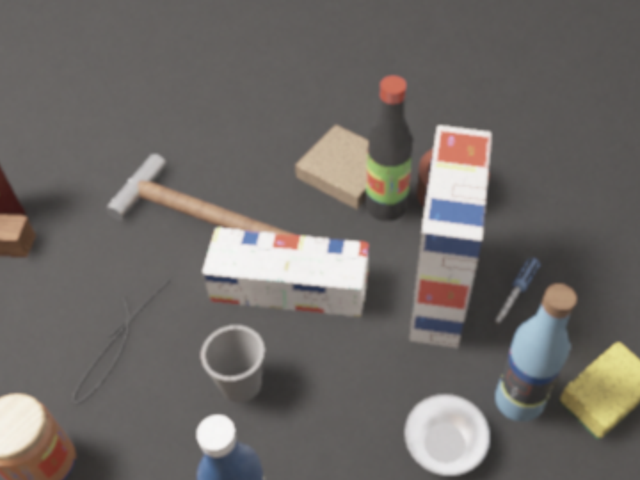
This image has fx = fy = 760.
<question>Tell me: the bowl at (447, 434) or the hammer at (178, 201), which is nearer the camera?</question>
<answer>the bowl</answer>
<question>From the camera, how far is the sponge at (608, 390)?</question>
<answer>88.1 cm</answer>
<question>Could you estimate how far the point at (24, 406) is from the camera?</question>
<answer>82.5 cm</answer>
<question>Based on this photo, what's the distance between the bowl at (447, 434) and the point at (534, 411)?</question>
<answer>10.7 cm</answer>
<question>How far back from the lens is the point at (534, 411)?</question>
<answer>88.3 cm</answer>
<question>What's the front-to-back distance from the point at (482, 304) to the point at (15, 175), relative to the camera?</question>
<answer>16.7 cm</answer>
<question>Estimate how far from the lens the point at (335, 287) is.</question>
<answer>95.4 cm</answer>
